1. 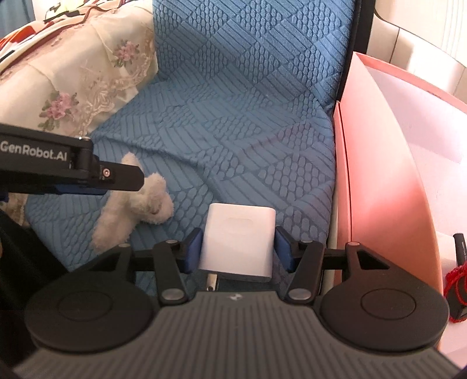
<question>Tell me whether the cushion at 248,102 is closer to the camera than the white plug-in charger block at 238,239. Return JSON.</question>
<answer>{"result": false}</answer>
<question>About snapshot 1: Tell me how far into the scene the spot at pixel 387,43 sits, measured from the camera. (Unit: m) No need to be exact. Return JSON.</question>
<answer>{"result_m": 0.85}</answer>
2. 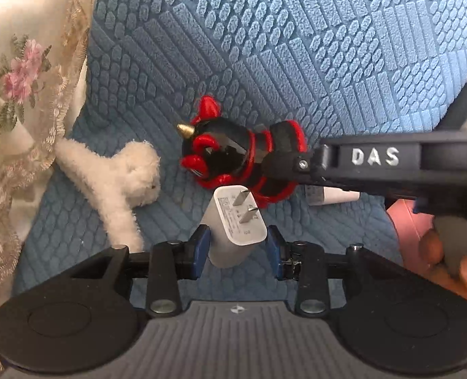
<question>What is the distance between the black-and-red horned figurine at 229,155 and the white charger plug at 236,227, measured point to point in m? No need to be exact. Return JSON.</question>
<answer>{"result_m": 0.06}</answer>
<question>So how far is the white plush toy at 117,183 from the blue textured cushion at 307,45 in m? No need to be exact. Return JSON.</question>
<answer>{"result_m": 0.18}</answer>
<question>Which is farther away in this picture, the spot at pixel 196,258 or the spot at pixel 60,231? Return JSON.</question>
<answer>{"result": "spot at pixel 60,231"}</answer>
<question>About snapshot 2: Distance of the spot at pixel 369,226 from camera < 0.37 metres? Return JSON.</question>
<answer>{"result": true}</answer>
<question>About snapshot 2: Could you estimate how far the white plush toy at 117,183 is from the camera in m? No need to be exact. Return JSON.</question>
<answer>{"result_m": 0.15}</answer>
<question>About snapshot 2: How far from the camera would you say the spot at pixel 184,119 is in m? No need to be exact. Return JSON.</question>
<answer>{"result_m": 0.22}</answer>
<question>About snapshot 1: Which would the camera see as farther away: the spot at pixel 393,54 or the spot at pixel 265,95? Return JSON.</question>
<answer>{"result": "spot at pixel 393,54"}</answer>
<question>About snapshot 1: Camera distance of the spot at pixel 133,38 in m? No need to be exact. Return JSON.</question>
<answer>{"result_m": 0.31}</answer>
